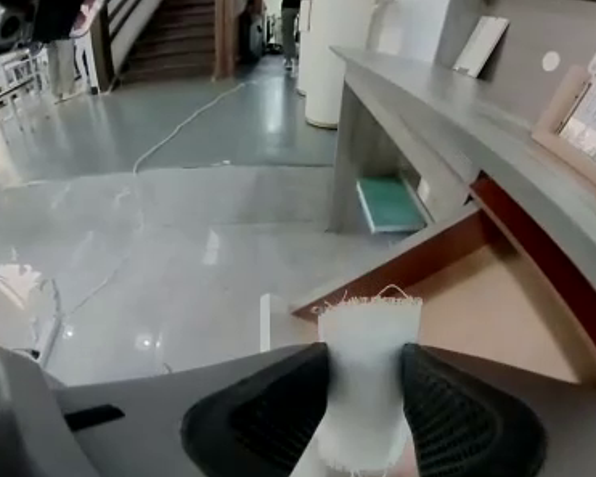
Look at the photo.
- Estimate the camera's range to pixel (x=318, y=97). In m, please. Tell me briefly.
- It's about 1.136 m away.
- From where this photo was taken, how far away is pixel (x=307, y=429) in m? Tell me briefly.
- Its depth is about 0.083 m.
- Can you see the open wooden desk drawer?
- yes
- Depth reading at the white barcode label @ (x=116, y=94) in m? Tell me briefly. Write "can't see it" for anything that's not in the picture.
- can't see it
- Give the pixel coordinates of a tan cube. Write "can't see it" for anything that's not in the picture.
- can't see it
